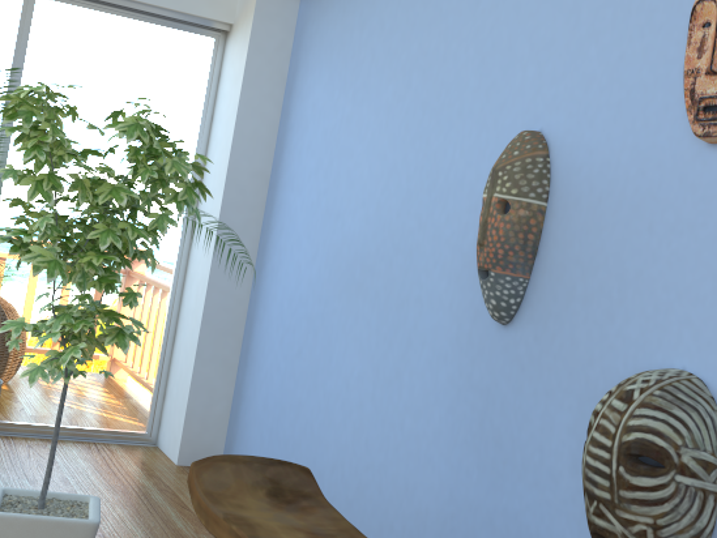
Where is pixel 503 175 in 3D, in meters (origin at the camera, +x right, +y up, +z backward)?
(0.39, 0.25, -3.08)

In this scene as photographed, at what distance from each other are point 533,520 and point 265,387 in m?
2.14

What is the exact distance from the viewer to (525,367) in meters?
3.03

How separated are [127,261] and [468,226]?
100cm

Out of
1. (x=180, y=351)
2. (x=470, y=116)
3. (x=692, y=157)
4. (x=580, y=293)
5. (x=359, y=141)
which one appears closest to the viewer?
(x=692, y=157)

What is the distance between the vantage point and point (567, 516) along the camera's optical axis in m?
2.77

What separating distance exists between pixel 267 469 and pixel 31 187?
3.17ft

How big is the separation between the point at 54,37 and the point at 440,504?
300cm

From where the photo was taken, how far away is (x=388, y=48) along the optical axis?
4185 mm

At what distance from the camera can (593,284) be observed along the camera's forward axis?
2796 mm

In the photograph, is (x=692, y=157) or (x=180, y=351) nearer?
(x=692, y=157)

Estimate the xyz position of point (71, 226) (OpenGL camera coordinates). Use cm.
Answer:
(-78, 12, -323)

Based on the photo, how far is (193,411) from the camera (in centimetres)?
519

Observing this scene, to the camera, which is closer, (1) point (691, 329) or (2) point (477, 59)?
(1) point (691, 329)

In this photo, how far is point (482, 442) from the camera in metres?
3.18

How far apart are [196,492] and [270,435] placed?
189cm

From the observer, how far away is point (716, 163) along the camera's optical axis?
7.98ft

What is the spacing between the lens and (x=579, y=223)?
289cm

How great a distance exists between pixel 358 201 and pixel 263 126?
112cm

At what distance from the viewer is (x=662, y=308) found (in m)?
2.54

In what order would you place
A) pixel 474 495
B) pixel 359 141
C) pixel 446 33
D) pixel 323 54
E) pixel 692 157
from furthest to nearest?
1. pixel 323 54
2. pixel 359 141
3. pixel 446 33
4. pixel 474 495
5. pixel 692 157

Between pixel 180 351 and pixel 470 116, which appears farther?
pixel 180 351

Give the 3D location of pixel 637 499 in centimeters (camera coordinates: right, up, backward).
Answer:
(56, -46, -230)
